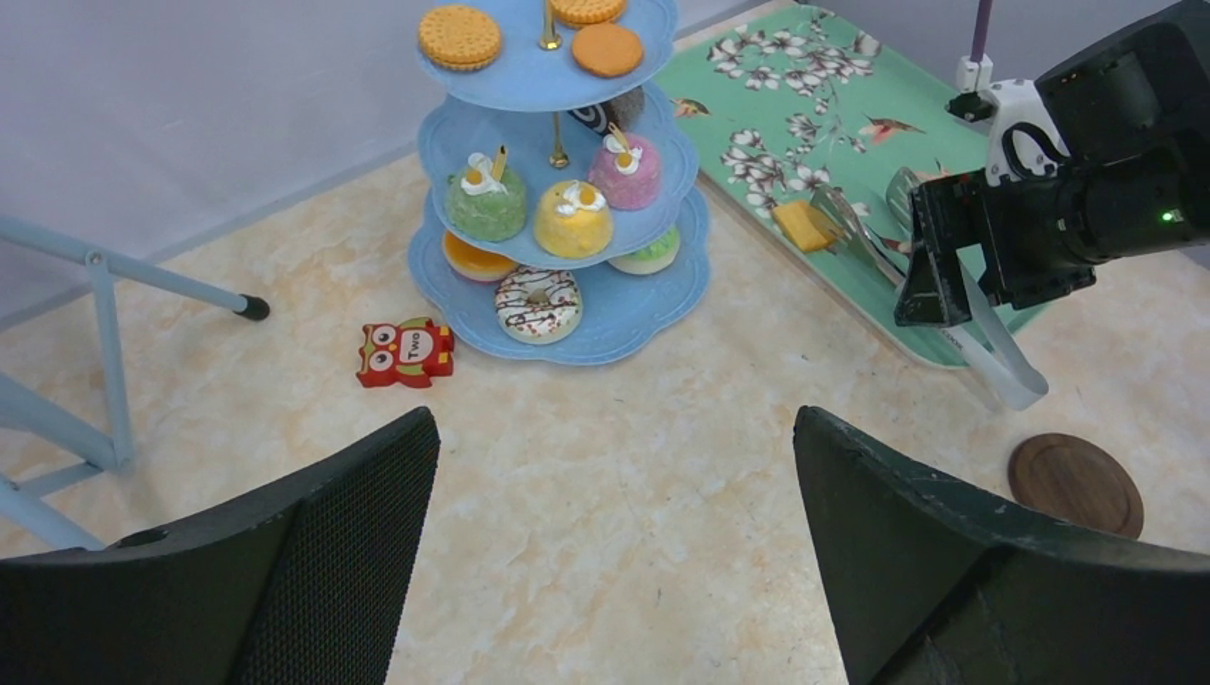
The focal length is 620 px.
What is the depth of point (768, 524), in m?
0.429
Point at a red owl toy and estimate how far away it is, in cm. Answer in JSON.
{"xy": [405, 353], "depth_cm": 47.4}
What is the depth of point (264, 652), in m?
0.077
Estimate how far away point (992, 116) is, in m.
0.411
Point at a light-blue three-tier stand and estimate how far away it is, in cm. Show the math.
Pixel: (511, 149)
Edge pixels: (431, 182), (694, 182)
Apparent span = 694 - 431 = 263 px
Actual span ≈ 18.8 cm
Depth = focal length * actual span / apparent span = 620 * 18.8 / 263 = 44.3 cm
